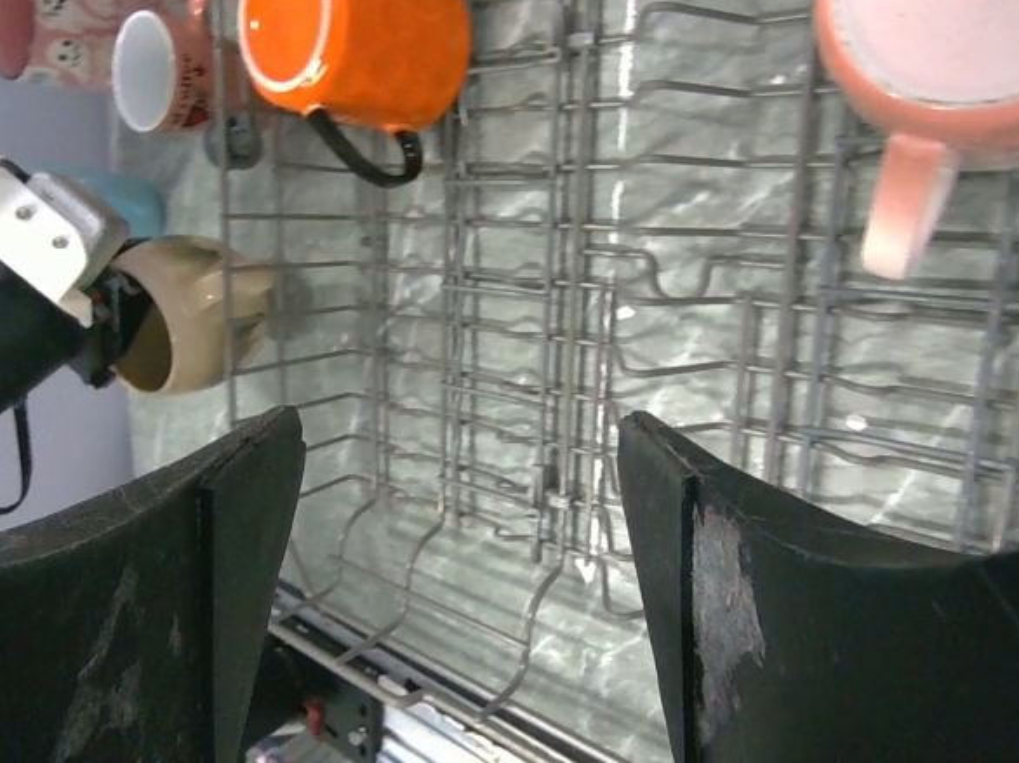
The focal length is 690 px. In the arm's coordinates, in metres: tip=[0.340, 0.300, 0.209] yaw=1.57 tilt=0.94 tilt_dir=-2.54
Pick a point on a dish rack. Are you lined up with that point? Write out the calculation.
Dish rack: pixel (625, 232)
Going straight down, the gripper lands at: (749, 327)
Gap right in the image: about -0.062 m
Gap up in the image: about 0.042 m
Image right, in the arm's axes = (cos(yaw), sin(yaw)) = (cos(1.57), sin(1.57)) = (0.001, 1.000)
Image up, in the arm's axes = (-sin(yaw), cos(yaw)) = (-1.000, 0.001)
Move = gap right * image right + gap up * image up = -0.062 * (0.001, 1.000) + 0.042 * (-1.000, 0.001) = (-0.042, -0.062) m
Target = tip + move = (0.340, 0.300) + (-0.042, -0.062) = (0.298, 0.238) m
Length of the move = sqrt((-0.042)^2 + (-0.062)^2) = 0.075 m
Lined up (within 0.02 m)? 0.075 >= 0.02, so no
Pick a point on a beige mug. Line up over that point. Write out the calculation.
Beige mug: pixel (178, 353)
Going straight down, the gripper lands at: (749, 327)
Gap right in the image: about -0.290 m
Gap up in the image: about -0.029 m
Image right, in the arm's axes = (cos(yaw), sin(yaw)) = (cos(1.57), sin(1.57)) = (0.001, 1.000)
Image up, in the arm's axes = (-sin(yaw), cos(yaw)) = (-1.000, 0.001)
Move = gap right * image right + gap up * image up = -0.290 * (0.001, 1.000) + (-0.029) * (-1.000, 0.001) = (0.029, -0.290) m
Target = tip + move = (0.340, 0.300) + (0.029, -0.290) = (0.369, 0.010) m
Length of the move = sqrt(0.029^2 + (-0.290)^2) = 0.291 m
Lined up already (within 0.02 m)? 0.291 >= 0.02, so no
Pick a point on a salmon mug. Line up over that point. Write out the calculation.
Salmon mug: pixel (922, 11)
Going straight down, the gripper lands at: (749, 327)
Gap right in the image: about 0.067 m
Gap up in the image: about 0.096 m
Image right, in the arm's axes = (cos(yaw), sin(yaw)) = (cos(1.57), sin(1.57)) = (0.001, 1.000)
Image up, in the arm's axes = (-sin(yaw), cos(yaw)) = (-1.000, 0.001)
Move = gap right * image right + gap up * image up = 0.067 * (0.001, 1.000) + 0.096 * (-1.000, 0.001) = (-0.096, 0.067) m
Target = tip + move = (0.340, 0.300) + (-0.096, 0.067) = (0.244, 0.367) m
Length of the move = sqrt((-0.096)^2 + 0.067^2) = 0.117 m
Lined up already (within 0.02 m)? 0.117 >= 0.02, so no
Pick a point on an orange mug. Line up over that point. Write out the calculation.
Orange mug: pixel (355, 37)
Going straight down, the gripper lands at: (749, 327)
Gap right in the image: about -0.153 m
Gap up in the image: about 0.127 m
Image right, in the arm's axes = (cos(yaw), sin(yaw)) = (cos(1.57), sin(1.57)) = (0.001, 1.000)
Image up, in the arm's axes = (-sin(yaw), cos(yaw)) = (-1.000, 0.001)
Move = gap right * image right + gap up * image up = -0.153 * (0.001, 1.000) + 0.127 * (-1.000, 0.001) = (-0.127, -0.153) m
Target = tip + move = (0.340, 0.300) + (-0.127, -0.153) = (0.213, 0.147) m
Length of the move = sqrt((-0.127)^2 + (-0.153)^2) = 0.199 m
Lined up already (within 0.02 m)? 0.199 >= 0.02, so no
